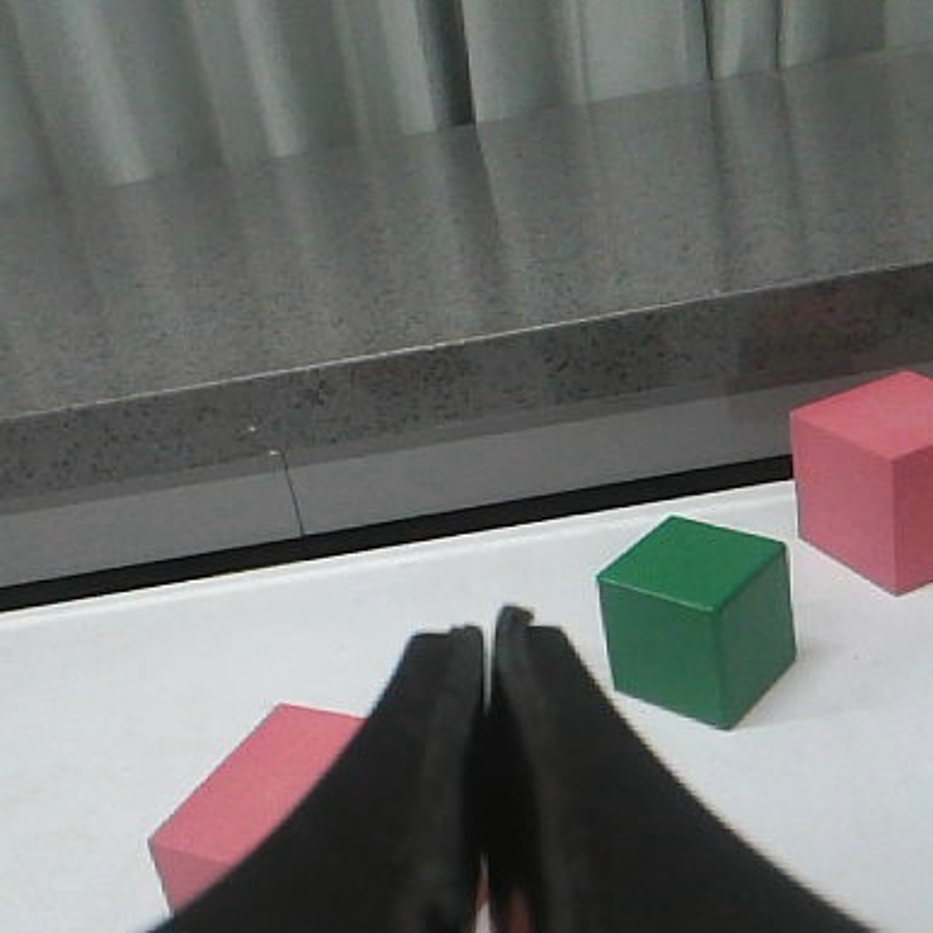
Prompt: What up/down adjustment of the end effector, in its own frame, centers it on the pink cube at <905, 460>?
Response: Down: 8.9 centimetres

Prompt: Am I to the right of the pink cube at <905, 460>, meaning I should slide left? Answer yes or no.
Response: No

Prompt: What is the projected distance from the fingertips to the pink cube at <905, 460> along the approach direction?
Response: Approximately 30.5 centimetres

